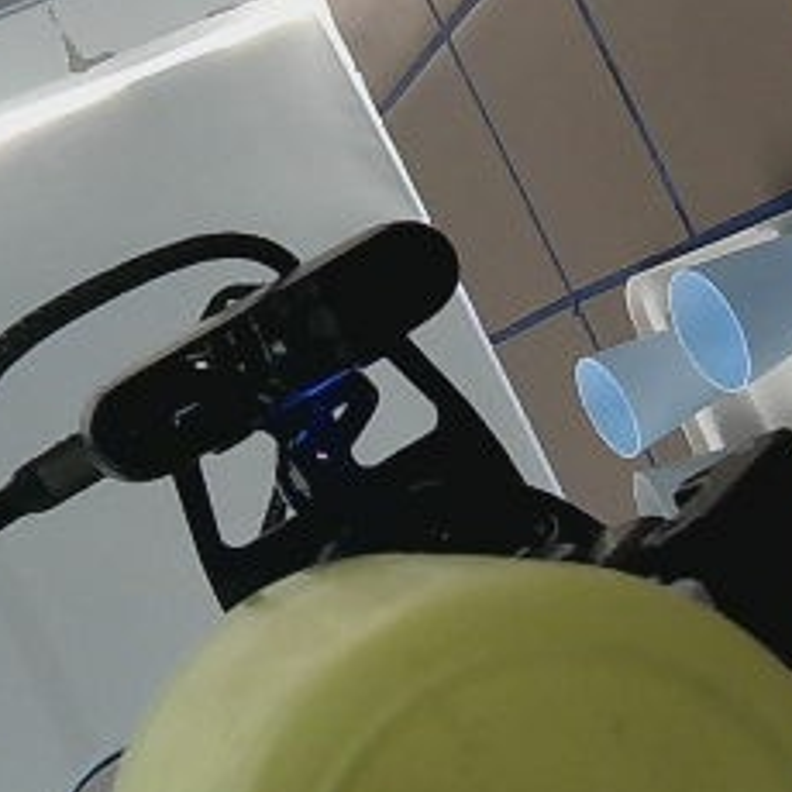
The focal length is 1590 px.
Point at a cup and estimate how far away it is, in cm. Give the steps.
Location: (759, 301)
Edges: (738, 252), (789, 354)
Span in pixels = √((789 - 738)² + (354 - 252)²) = 114 px
Physical span ≈ 6.4 cm
Distance from the camera = focal length · physical span / span in pixels = 1590 · 6.4 / 114 = 89.3 cm
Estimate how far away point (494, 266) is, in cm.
142.7
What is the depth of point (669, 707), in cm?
13.7
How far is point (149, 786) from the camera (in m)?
0.173
